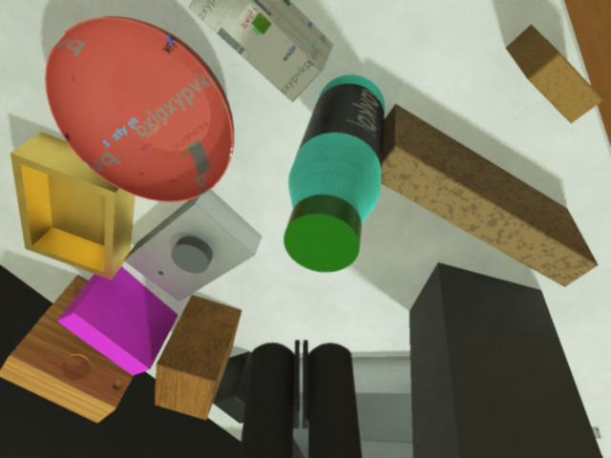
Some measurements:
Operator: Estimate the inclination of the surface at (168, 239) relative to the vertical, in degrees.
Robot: 90
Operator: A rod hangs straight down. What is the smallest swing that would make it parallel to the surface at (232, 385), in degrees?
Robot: 0
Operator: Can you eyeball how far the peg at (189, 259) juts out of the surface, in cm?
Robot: 1.0
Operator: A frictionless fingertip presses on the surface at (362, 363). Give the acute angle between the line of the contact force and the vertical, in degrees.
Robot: 90
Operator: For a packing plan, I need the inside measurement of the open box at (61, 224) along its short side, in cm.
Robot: 6.3
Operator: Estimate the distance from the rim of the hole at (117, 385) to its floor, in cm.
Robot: 1.2
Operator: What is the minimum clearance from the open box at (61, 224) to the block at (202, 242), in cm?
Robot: 0.5
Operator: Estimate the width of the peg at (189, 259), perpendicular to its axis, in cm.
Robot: 3.1
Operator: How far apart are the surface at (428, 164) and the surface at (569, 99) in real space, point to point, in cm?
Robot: 6.8
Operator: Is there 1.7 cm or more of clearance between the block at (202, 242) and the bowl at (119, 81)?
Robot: no
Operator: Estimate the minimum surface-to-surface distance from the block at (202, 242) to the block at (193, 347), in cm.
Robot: 1.5
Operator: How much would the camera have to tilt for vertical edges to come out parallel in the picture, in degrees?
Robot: 50
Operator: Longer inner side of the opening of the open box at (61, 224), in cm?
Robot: 8.8
